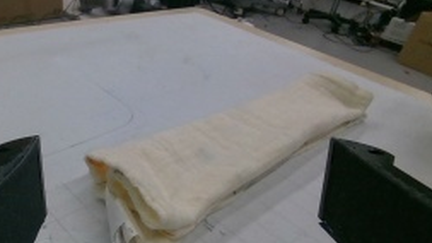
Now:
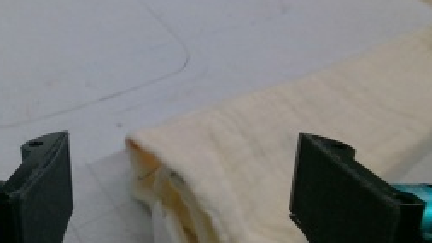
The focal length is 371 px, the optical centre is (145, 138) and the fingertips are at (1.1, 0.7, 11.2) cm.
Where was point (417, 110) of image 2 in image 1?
[294, 124]
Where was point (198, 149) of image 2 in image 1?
[135, 160]
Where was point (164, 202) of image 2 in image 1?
[115, 195]
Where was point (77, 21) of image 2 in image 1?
[50, 101]
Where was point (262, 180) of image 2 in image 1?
[181, 175]
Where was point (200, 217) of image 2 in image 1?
[133, 191]
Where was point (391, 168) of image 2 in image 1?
[272, 159]
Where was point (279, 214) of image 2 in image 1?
[193, 193]
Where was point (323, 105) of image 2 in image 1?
[226, 128]
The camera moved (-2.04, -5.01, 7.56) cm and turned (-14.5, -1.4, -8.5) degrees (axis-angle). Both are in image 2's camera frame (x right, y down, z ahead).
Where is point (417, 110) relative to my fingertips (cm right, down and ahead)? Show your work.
Match in image 1: (294, 124)
Lens distortion: small
Corrected for the turn = (294, 124) rotated by (14.5, 1.4, 8.5) degrees = (318, 51)
Parallax in x = 318 - 417 = -99 px
Pixels from centre = 318 - 145 = 173 px
Depth = (focal length * move right - pixels from centre * move ahead) / parallax = (371 * (-2.04) - 173 * 7.56) / (-99) = (-756.84 - 1307.88) / (-99) = -2064.72 / (-99) = 20.9 cm
Right of the camera ≈ 15.5 cm
Down from the camera ≈ -1.6 cm
From the fingertips = (right, down, depth) - fingertips = (15.5, -1.6, 20.9) - (1.1, 0.7, 11.2) = (14.4, -2.3, 9.7) cm
Would the fingertips close on that exact spot? no
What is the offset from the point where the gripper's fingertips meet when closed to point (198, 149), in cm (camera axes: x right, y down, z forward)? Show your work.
Match in image 1: (135, 160)
Lens distortion: small
Corrected for the turn = (135, 160) rotated by (14.5, 1.4, 8.5) degrees = (148, 64)
Parallax in y = 64 - 149 = -85 px
Pixels from centre = 64 - 138 = -74 px
Depth = (focal length * move down - pixels from centre * move ahead) / parallax = (371 * (-5.01) - (-74) * 7.56) / (-85) = (-1858.71 - (-559.44)) / (-85) = -1299.27 / (-85) = 15.3 cm
Right of the camera = (x - centre x) * depth / focal length = (198 - 145) * 15.3 / 371 = 2.2 cm
Down from the camera = (y - centre y) * depth / focal length = (149 - 138) * 15.3 / 371 = 0.5 cm
From the fingertips = (right, down, depth) - fingertips = (2.2, 0.5, 15.3) - (1.1, 0.7, 11.2) = (1.1, -0.2, 4.1) cm
Would the fingertips close on that exact spot? no
